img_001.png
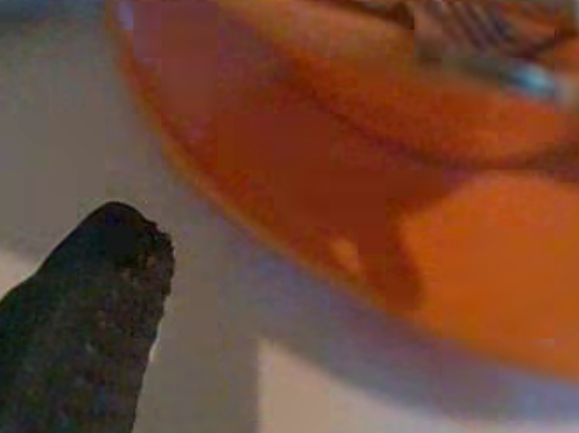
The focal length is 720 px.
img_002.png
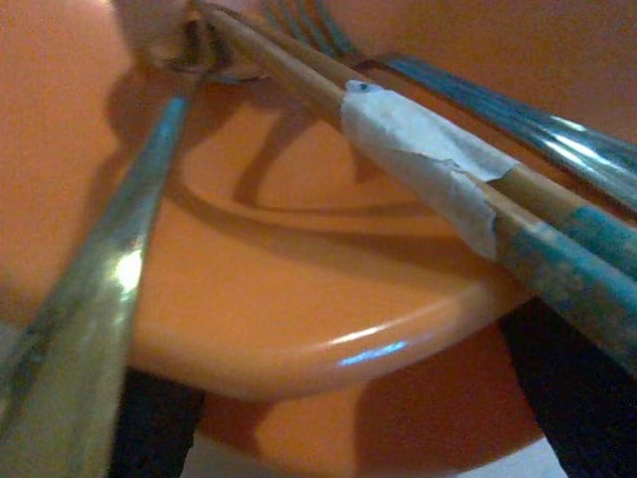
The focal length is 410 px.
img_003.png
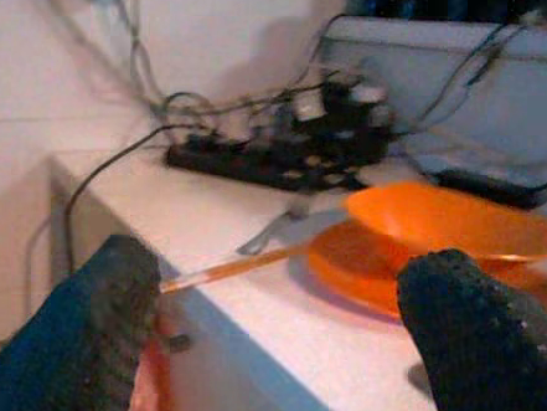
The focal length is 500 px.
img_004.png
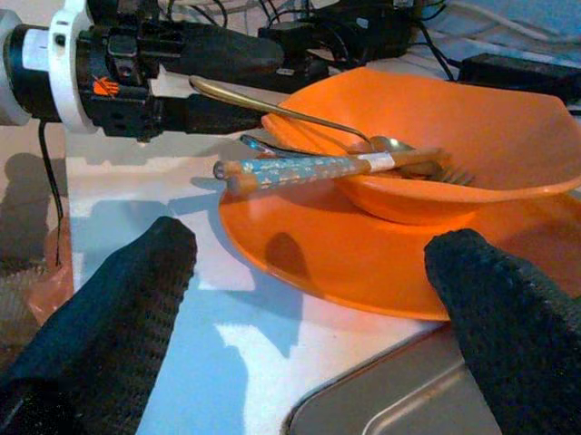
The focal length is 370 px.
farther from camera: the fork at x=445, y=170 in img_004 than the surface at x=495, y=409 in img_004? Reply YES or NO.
YES.
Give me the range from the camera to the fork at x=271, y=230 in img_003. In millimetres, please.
Depth: 561 mm.
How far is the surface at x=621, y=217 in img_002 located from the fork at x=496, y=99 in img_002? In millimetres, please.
Roughly 36 mm in a straight line.
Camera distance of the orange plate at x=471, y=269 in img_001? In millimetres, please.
That's 158 mm.
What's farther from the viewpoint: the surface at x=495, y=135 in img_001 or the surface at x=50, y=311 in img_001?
That would be the surface at x=495, y=135 in img_001.
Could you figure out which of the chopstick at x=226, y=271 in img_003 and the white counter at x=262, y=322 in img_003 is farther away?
The chopstick is further.
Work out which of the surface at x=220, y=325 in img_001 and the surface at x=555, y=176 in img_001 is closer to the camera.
The surface at x=220, y=325 in img_001 is closer to the camera.
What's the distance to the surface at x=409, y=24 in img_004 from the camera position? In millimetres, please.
About 568 mm.
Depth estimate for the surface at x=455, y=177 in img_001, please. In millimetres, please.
The surface at x=455, y=177 in img_001 sits about 180 mm away.
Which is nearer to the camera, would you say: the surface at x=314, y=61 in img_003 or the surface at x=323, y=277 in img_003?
The surface at x=323, y=277 in img_003, I think.
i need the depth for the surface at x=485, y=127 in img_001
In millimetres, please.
Its depth is about 166 mm.
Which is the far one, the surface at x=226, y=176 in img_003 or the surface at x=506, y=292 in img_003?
My answer is the surface at x=226, y=176 in img_003.
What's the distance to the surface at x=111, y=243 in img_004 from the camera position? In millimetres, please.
Looks like 229 mm.
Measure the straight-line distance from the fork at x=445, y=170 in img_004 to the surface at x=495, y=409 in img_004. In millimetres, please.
It comes to 209 mm.
